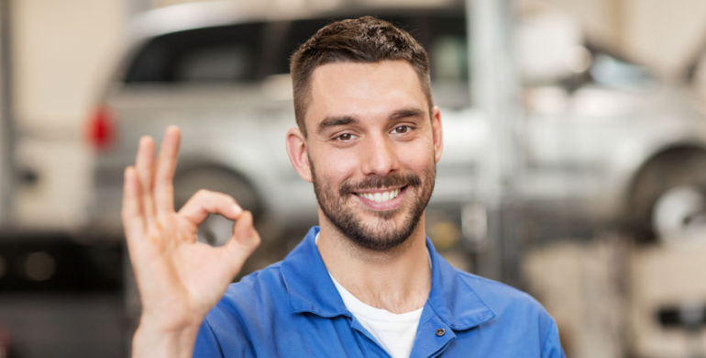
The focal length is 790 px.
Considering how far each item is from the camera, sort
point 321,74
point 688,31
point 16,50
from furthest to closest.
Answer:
point 16,50, point 688,31, point 321,74

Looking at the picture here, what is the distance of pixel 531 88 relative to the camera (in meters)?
3.45

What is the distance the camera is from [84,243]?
11.6ft

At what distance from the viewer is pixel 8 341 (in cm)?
346

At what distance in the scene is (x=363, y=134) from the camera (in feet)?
3.59

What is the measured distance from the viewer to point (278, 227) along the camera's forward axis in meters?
3.66

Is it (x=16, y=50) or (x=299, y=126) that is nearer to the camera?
(x=299, y=126)

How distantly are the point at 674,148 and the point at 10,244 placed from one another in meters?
3.13

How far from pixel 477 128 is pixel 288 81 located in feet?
2.93

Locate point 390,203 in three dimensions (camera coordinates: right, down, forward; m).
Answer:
(0.05, 0.03, 1.09)

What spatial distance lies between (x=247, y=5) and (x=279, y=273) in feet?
9.52

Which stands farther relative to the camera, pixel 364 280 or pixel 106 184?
pixel 106 184

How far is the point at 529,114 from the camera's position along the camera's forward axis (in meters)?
3.48

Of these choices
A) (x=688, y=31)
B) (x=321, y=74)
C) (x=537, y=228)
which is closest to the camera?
(x=321, y=74)

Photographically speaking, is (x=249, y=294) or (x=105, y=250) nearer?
(x=249, y=294)

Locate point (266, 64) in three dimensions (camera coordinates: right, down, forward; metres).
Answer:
(-0.41, -0.54, 3.72)

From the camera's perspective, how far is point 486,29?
10.1ft

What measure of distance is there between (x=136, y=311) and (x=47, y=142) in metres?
4.07

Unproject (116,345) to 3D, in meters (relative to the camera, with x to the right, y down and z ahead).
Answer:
(-1.02, 0.72, 3.39)

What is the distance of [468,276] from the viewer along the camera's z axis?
127cm

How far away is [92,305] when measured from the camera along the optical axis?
3479 millimetres

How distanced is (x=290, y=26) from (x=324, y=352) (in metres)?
2.80

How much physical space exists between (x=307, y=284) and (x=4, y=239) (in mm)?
2966
